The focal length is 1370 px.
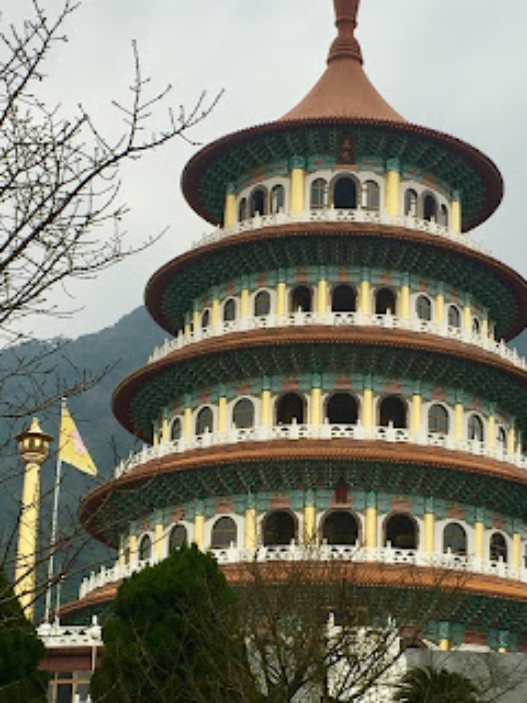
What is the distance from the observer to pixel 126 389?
45.5 m

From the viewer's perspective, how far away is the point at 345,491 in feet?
131

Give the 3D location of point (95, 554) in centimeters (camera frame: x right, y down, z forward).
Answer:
(-819, 992, 6698)

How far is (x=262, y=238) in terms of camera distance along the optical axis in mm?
43016

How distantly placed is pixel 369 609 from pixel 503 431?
73.1 ft

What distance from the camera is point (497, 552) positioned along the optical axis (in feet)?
138

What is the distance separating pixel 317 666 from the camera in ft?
49.4

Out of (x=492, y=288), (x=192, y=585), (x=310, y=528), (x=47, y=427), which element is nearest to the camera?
(x=192, y=585)

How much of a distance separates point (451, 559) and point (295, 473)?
5.23 m

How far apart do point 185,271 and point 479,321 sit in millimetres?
10266

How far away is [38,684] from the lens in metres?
24.8

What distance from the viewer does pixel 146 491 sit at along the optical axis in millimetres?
40684

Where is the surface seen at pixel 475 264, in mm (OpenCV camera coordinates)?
(6958, -2849, 44777)

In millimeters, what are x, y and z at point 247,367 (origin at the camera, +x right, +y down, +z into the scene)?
(-506, 515, 42633)

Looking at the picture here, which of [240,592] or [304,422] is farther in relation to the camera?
[304,422]

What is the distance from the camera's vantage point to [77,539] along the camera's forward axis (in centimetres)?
666

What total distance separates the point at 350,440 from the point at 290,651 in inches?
976

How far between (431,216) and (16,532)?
42.1m

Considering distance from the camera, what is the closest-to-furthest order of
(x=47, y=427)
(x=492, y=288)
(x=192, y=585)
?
(x=192, y=585) → (x=492, y=288) → (x=47, y=427)

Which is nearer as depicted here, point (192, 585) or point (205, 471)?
point (192, 585)

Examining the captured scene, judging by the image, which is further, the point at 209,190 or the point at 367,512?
the point at 209,190

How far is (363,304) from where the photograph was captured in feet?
143

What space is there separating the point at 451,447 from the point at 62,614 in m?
14.2
